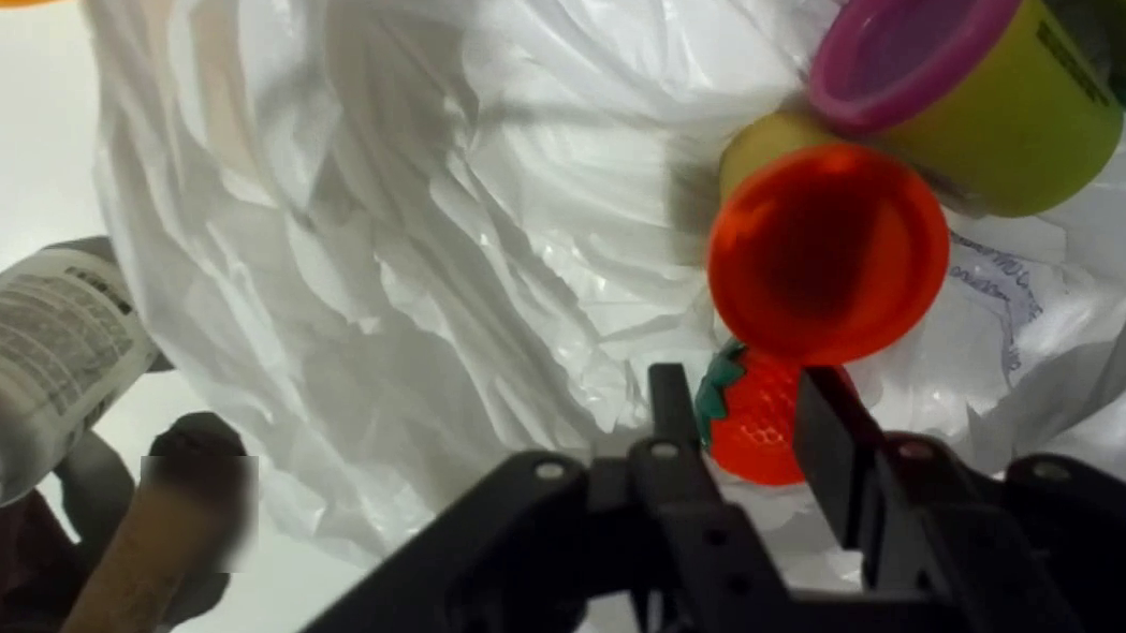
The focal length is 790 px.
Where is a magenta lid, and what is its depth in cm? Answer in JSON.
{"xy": [921, 24], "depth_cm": 16.6}
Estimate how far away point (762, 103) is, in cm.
20.3
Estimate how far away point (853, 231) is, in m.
0.167
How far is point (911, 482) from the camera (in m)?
0.118
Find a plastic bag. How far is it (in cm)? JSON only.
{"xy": [429, 102], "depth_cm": 19.8}
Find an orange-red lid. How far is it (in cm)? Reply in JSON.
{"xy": [830, 227], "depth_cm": 16.7}
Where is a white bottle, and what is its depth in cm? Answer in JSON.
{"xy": [28, 356], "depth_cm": 19.6}
